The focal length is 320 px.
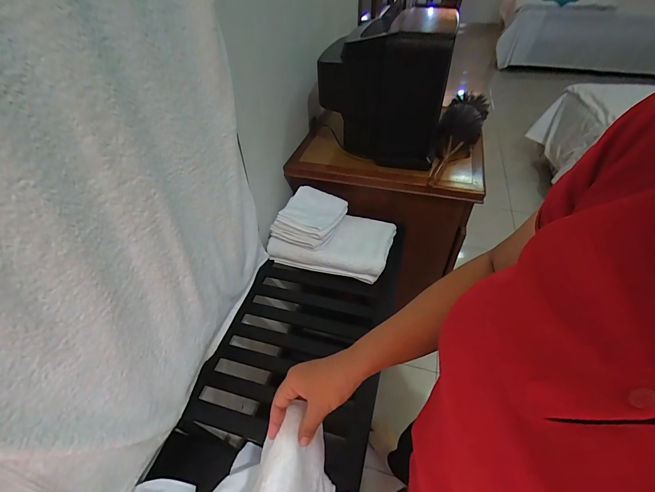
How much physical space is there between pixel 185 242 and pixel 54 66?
28.8 cm

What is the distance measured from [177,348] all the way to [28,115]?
410mm

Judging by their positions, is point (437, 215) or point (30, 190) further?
point (437, 215)

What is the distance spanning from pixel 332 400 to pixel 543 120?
2606 millimetres

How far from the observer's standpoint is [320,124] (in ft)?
3.875

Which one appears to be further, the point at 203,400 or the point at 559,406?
the point at 203,400

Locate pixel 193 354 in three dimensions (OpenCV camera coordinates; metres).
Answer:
(-0.259, 0.210, 0.627)

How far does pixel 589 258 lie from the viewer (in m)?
0.194

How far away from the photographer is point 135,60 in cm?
40.4

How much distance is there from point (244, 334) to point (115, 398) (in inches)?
13.51

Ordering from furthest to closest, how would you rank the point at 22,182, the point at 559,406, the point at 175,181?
the point at 175,181
the point at 22,182
the point at 559,406

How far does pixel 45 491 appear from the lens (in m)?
0.389

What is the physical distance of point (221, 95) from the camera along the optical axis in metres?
0.572

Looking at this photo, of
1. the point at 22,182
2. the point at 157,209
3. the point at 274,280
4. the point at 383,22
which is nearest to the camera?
the point at 22,182

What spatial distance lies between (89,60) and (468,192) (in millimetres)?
864

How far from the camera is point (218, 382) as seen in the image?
707mm

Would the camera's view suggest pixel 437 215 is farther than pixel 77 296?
Yes

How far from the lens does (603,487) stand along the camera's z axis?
0.470 feet

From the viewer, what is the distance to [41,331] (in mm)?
346

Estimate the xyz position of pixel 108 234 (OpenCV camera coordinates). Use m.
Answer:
(-0.273, -0.014, 0.404)

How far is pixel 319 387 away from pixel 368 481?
0.925m

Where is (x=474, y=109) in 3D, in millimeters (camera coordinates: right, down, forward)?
(513, -476, 1134)

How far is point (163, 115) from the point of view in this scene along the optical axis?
461mm
